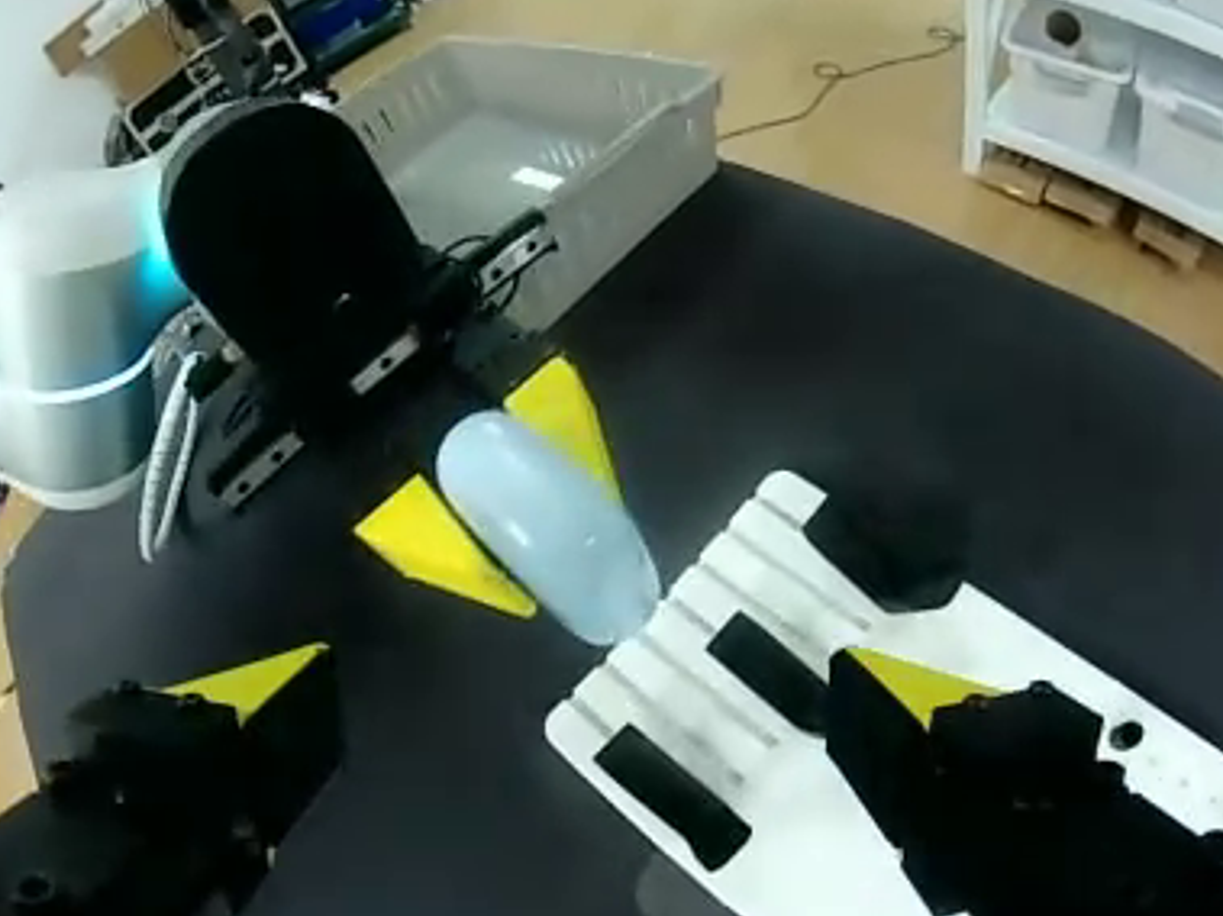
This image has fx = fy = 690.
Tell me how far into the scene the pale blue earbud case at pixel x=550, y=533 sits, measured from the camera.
About 123 mm from the camera.
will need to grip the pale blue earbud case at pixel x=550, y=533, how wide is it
Maybe 25 mm.
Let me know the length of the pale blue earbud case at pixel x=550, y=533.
Looks like 55 mm.
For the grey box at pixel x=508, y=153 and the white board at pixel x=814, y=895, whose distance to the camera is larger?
I'd go with the grey box.
